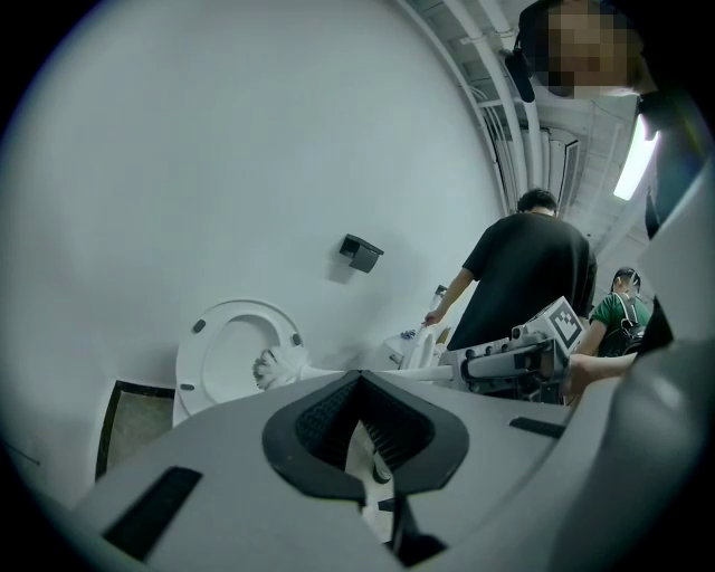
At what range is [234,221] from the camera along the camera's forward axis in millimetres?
589

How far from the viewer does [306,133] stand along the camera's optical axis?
0.621 metres

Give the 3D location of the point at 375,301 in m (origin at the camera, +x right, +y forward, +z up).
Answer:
(0.137, 1.178, -0.115)

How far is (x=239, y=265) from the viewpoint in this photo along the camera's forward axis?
65.5 centimetres

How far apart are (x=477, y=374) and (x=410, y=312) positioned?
4.447 ft

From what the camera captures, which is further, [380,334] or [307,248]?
[380,334]

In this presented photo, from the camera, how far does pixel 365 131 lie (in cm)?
76.4

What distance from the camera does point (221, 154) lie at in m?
0.463

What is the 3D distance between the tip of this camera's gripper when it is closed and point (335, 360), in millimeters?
1150

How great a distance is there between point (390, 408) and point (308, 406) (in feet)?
0.131

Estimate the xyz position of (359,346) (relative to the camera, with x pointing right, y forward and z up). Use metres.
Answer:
(0.020, 1.228, -0.470)

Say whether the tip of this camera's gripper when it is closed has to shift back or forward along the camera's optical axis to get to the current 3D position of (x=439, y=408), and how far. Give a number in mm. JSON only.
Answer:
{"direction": "back", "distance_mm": 50}

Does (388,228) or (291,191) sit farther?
(388,228)

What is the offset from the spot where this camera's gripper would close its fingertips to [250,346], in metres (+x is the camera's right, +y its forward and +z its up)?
(-0.355, 0.374, -0.151)

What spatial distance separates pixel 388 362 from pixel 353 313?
43.8 centimetres

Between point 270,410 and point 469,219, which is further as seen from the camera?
point 469,219

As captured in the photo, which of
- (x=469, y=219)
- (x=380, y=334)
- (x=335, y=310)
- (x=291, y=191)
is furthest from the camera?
(x=469, y=219)

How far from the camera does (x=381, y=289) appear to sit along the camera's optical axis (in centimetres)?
117.8

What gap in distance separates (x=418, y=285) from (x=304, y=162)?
122.1 centimetres

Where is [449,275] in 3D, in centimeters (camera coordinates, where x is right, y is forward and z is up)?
(100.8, 168.6, 10.2)

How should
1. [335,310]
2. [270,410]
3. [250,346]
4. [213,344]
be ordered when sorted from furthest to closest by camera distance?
[335,310] → [250,346] → [213,344] → [270,410]

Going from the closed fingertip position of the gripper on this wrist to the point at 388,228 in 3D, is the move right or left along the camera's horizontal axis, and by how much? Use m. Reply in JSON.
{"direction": "right", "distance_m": 0.198}

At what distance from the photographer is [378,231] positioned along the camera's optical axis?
1017 mm

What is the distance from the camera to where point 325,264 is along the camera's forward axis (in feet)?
2.920

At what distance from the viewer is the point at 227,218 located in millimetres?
569

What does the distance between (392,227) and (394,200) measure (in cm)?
17.7

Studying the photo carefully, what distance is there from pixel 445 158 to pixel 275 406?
5.910ft
